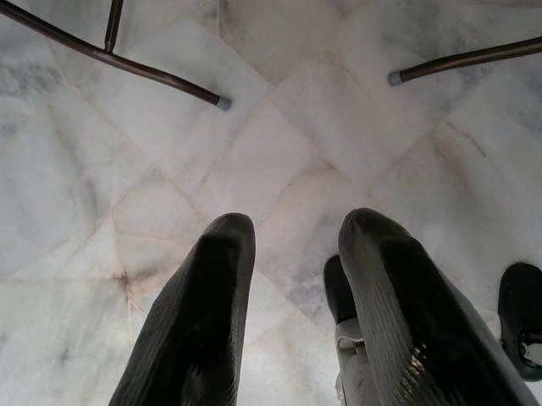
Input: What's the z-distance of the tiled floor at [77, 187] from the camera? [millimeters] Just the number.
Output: 762
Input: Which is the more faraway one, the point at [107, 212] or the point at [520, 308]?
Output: point at [107, 212]
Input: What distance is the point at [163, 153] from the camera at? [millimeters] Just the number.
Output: 731
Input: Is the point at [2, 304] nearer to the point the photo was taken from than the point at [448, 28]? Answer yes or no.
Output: no
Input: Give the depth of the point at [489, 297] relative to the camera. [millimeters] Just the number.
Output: 628
